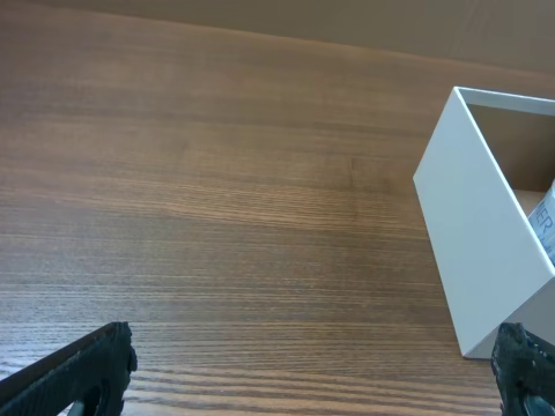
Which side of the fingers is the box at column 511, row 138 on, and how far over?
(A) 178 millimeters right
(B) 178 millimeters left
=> A
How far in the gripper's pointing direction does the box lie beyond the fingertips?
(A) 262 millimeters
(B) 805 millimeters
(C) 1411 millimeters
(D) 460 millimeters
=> A
